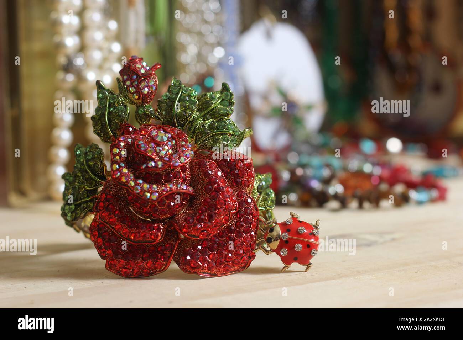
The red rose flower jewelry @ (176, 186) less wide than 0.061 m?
No
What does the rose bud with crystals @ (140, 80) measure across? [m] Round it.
0.01 m
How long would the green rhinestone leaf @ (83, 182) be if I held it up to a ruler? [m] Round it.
0.03 m
